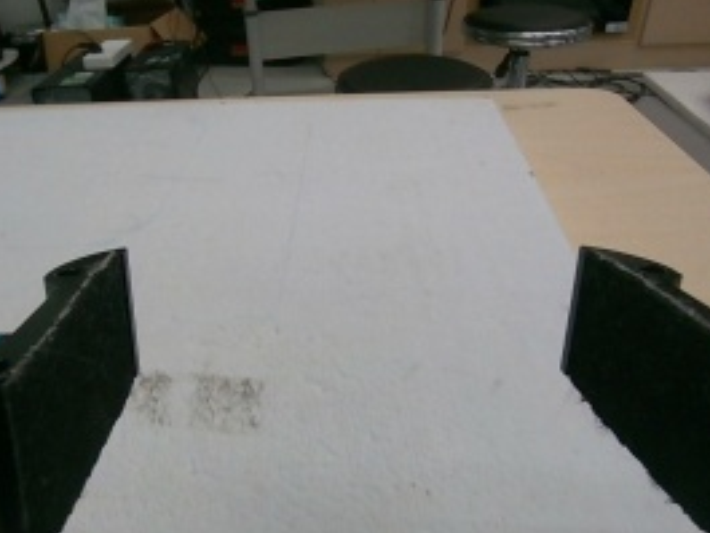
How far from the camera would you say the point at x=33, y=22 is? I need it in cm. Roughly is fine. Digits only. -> 293
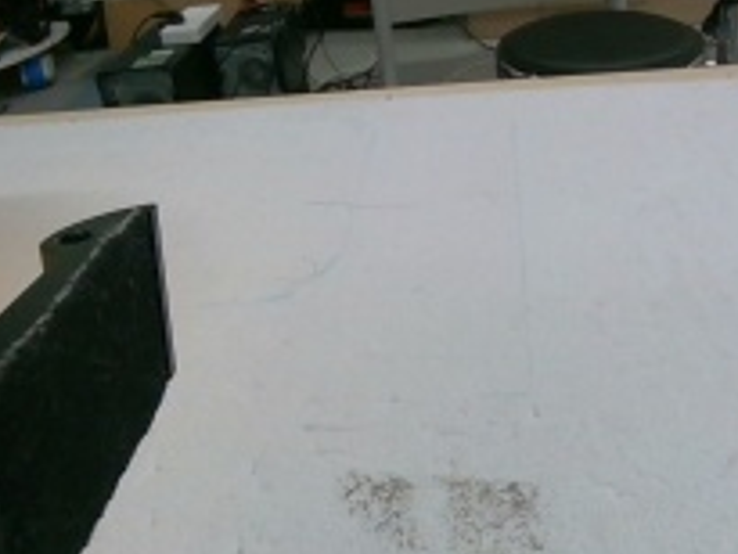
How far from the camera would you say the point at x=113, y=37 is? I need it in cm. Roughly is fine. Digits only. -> 260
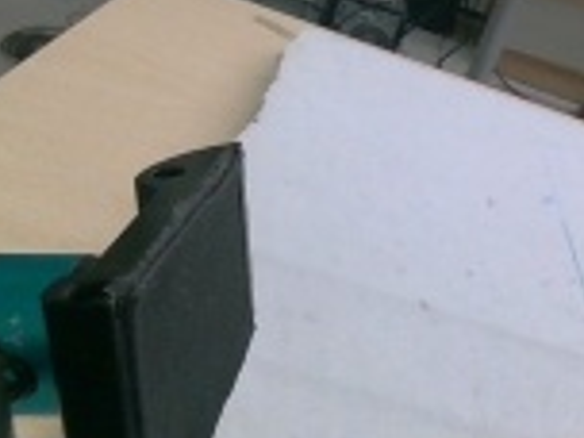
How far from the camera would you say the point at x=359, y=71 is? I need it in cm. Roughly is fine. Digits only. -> 43
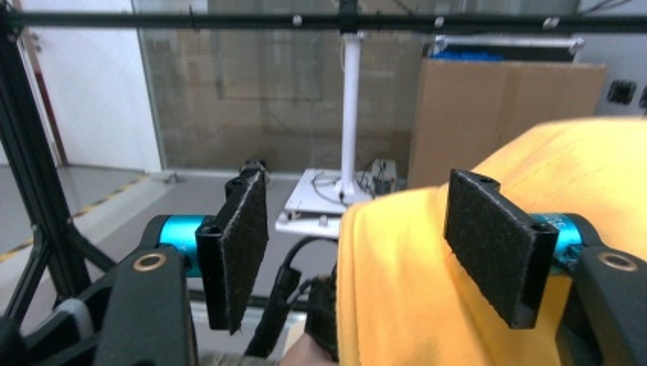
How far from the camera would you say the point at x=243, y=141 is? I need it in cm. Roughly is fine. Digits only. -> 220
